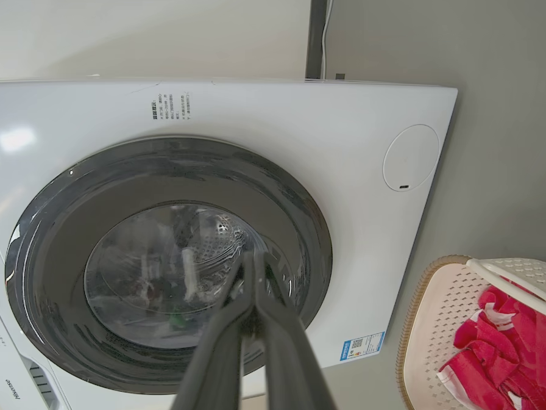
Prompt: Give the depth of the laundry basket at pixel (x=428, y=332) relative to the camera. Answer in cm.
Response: Depth: 43.7 centimetres.

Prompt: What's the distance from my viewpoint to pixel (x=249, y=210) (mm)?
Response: Its depth is about 417 millimetres.

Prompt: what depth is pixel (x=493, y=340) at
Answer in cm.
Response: Maybe 39.8 centimetres.

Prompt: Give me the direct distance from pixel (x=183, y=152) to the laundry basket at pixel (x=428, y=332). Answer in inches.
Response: Looks like 16.9 inches.

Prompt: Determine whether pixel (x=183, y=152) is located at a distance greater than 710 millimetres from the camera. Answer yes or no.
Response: No.

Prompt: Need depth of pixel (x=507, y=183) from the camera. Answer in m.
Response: Pixel (x=507, y=183) sits about 0.426 metres away.

